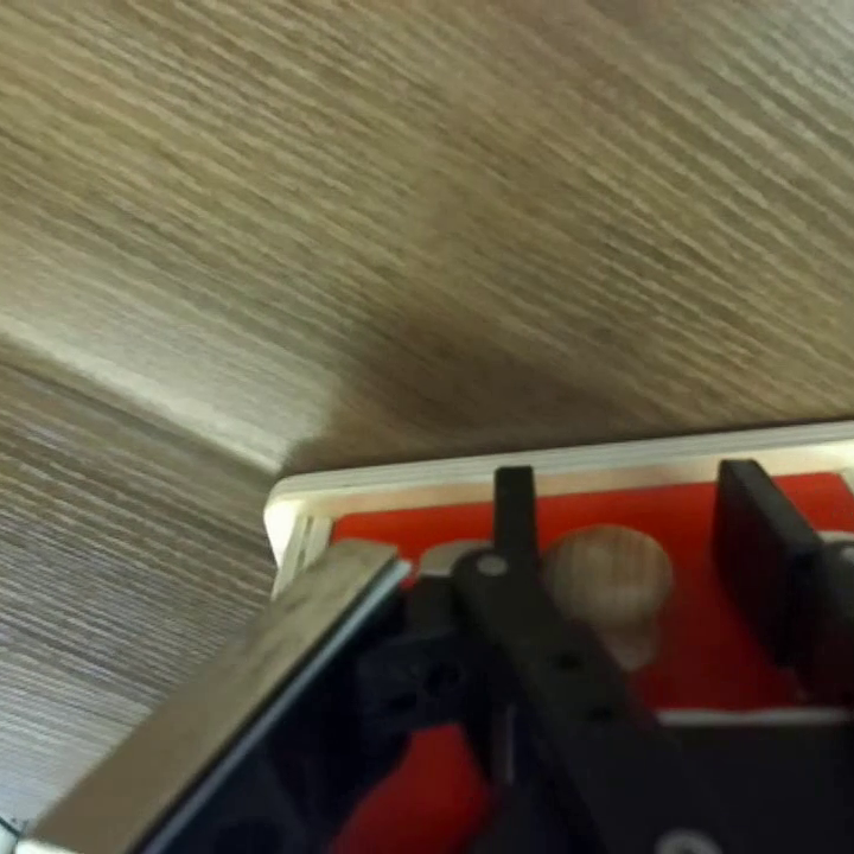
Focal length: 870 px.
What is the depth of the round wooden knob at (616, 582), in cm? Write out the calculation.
Actual span ≈ 2.4 cm
Edges: (567, 534), (659, 624)
Apparent span = sqrt((659 - 567)^2 + (624 - 534)^2) = 129 px
Depth = focal length * actual span / apparent span = 870 * 2.4 / 129 = 16.2 cm
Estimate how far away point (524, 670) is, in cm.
9.5
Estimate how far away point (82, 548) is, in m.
0.23
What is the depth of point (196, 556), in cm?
22.8
